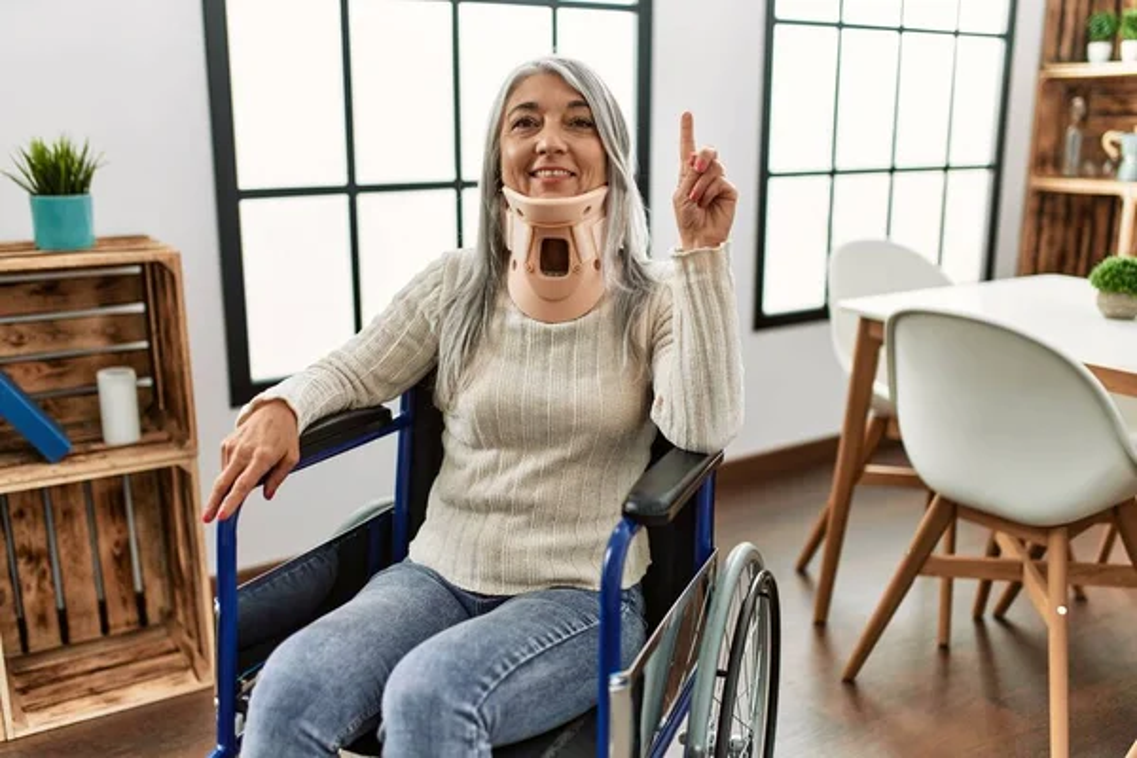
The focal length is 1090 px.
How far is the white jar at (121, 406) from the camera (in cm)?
199.3
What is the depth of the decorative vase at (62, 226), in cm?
187.6
